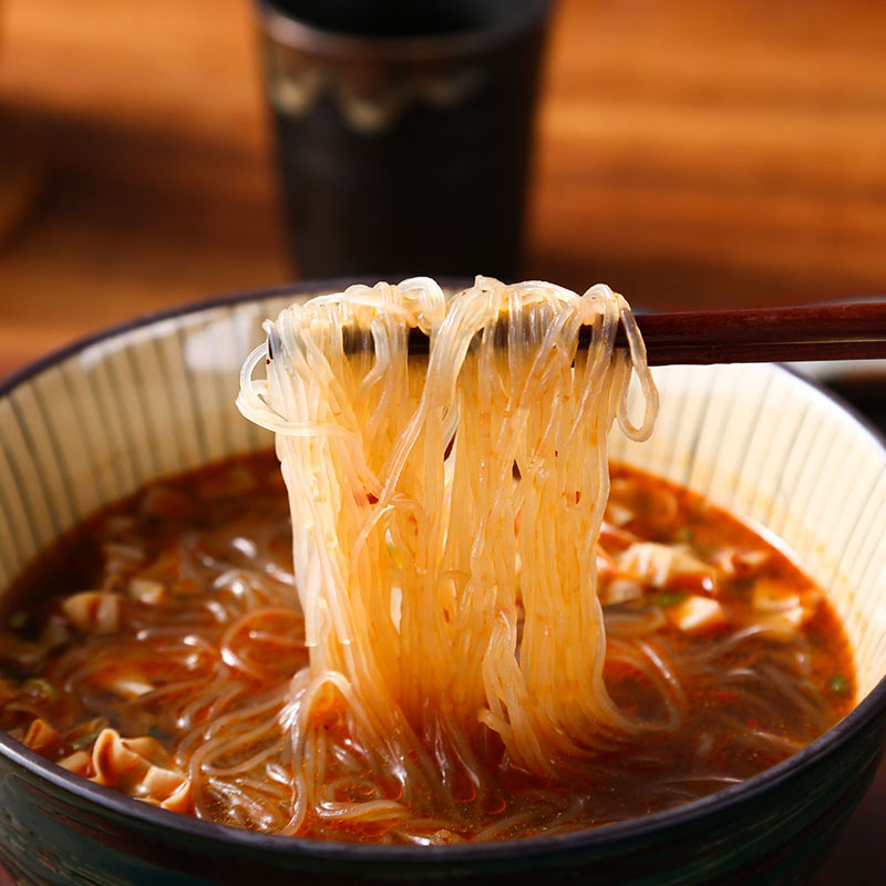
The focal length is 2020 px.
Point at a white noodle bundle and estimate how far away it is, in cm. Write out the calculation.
Position in the image: (445, 525)
Edge pixels: (436, 791), (459, 295)
Apparent size = √((459 − 436)² + (791 − 295)²) = 497 px
True size ≈ 10.0 cm
Distance = focal length × true size / apparent size = 2020 × 10.0 / 497 = 40.6 cm
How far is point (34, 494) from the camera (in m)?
0.46
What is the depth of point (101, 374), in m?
0.47
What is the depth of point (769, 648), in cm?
44.6
